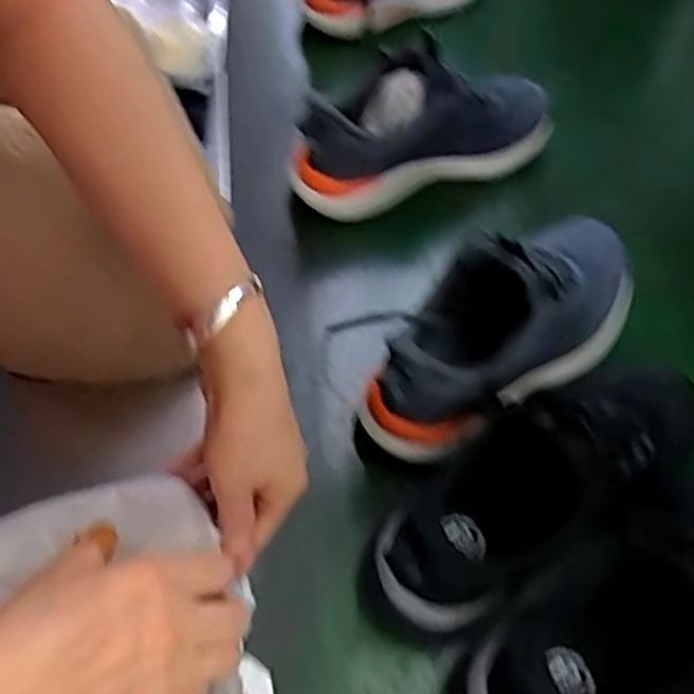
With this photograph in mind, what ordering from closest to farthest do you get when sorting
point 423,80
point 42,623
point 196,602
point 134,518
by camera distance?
point 42,623
point 196,602
point 134,518
point 423,80

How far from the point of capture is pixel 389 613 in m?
0.516

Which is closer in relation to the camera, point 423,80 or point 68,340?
point 68,340

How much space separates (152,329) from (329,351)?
175mm

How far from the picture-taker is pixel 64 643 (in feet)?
0.935

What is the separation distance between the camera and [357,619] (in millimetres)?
525

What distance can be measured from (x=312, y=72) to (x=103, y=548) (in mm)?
778

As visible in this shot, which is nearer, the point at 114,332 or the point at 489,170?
the point at 114,332

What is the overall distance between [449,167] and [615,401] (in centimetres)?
34.5

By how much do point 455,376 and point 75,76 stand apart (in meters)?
0.313

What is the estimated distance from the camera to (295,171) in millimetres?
728

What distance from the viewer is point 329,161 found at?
700mm

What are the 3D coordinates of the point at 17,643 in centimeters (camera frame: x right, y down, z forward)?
(-12.9, 11.6, 27.4)

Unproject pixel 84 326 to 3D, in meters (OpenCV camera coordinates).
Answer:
(-0.195, -0.015, 0.520)

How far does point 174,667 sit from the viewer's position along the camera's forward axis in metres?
0.315

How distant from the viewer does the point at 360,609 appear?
527 mm

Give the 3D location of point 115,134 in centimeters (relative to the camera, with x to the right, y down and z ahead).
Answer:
(-10.9, -10.0, 33.2)

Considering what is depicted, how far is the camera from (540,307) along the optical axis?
528 millimetres

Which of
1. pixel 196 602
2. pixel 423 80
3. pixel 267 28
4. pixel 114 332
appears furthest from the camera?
pixel 267 28

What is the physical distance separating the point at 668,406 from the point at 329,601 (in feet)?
0.983

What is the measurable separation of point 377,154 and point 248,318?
0.367m

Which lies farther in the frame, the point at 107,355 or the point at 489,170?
the point at 489,170

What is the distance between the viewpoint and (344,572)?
54.4 centimetres
